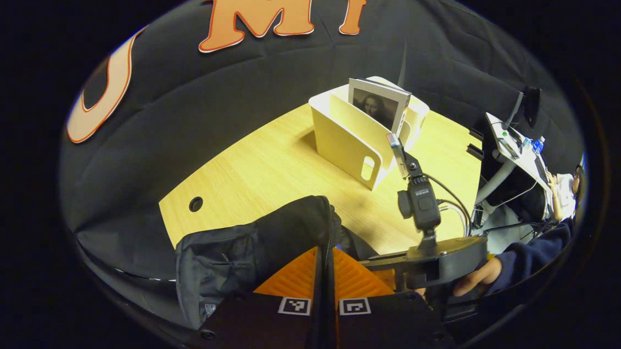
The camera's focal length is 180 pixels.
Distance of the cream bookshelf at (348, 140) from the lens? 37.1 cm
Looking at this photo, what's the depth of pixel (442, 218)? 35.5 cm
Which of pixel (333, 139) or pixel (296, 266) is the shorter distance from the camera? pixel (296, 266)
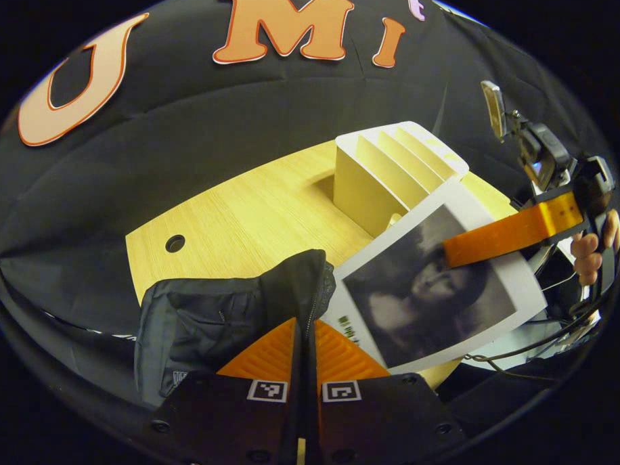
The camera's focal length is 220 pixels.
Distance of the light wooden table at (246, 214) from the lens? 52.1 cm
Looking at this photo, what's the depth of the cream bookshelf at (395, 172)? 43.0 cm
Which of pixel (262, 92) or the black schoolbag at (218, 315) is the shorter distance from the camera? the black schoolbag at (218, 315)
